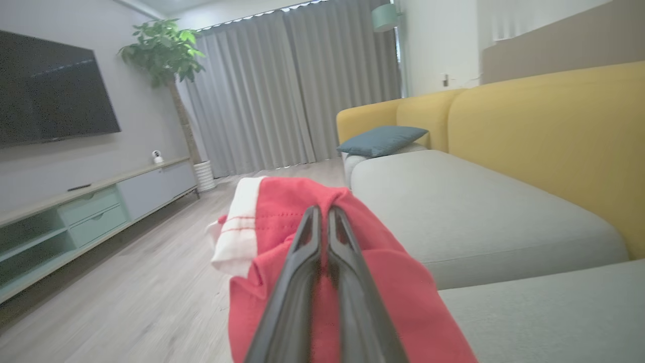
Please compute the straight-line distance between the spot at <592, 148> and the low cabinet seen at <75, 211>. (Unit: metres)
Answer: 2.44 metres.
Please compute the straight-line distance between the spot at <200, 326> and the plant seen at <171, 51>. (Unit: metres)
Answer: 2.89 metres.
Please compute the straight-line distance between the spot at <483, 259> and the spot at <238, 154>. (Unit: metres)
Answer: 3.68 metres.
Please compute the straight-line distance between the spot at <54, 303> and the spot at <59, 244>. (Unit: metres)
Answer: 0.39 metres.
Distance of the plant seen at <171, 51> from camera < 1 metre? (Y/N)
Answer: N.
